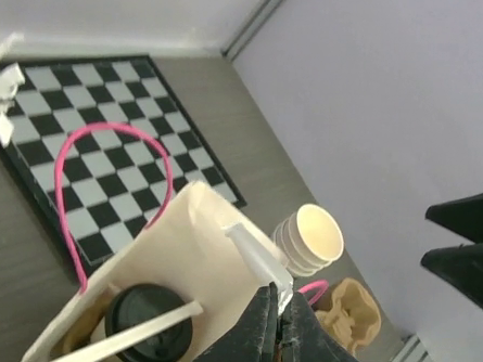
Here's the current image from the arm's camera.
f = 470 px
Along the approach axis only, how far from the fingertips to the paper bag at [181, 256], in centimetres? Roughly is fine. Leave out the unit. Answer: 19
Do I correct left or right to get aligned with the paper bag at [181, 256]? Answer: left
